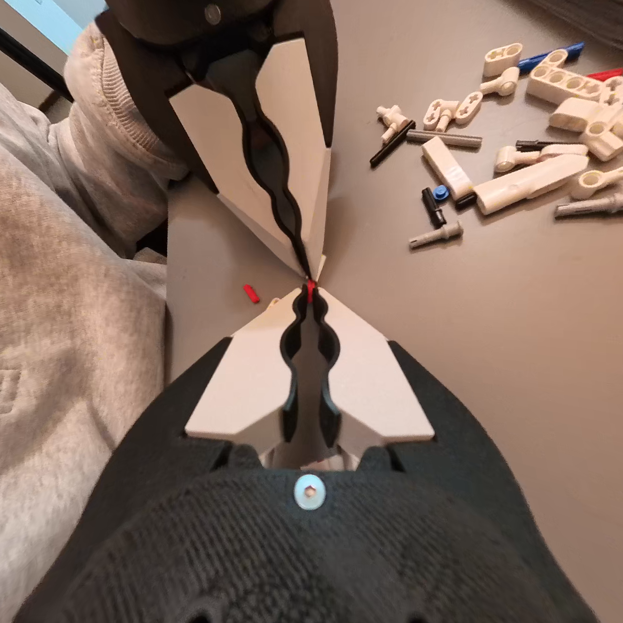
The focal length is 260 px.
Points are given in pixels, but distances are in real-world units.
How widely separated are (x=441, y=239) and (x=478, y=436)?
100 mm

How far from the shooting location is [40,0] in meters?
2.515

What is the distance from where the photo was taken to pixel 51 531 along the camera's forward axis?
124mm

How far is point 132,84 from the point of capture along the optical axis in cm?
11.0

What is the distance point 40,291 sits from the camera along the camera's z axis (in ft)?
0.521

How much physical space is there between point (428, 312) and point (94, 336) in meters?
0.205

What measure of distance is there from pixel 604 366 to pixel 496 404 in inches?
1.52

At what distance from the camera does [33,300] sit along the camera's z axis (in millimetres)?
157

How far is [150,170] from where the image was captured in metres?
0.222

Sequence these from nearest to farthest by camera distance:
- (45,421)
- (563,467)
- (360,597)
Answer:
(360,597), (563,467), (45,421)

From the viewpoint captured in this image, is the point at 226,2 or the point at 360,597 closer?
the point at 360,597

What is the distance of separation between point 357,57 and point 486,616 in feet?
0.875

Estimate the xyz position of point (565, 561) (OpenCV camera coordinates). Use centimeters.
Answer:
(8.8, 8.7, 9.1)

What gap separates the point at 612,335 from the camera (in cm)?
9.8

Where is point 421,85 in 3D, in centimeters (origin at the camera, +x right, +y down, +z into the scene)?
(6.6, -13.6, 15.7)

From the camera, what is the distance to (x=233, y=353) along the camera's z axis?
0.087m

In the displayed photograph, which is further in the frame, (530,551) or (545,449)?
(545,449)

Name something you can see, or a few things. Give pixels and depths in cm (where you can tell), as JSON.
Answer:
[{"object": "blue round stud", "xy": [440, 192], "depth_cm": 13.2}, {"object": "small red pin", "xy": [310, 290]}]
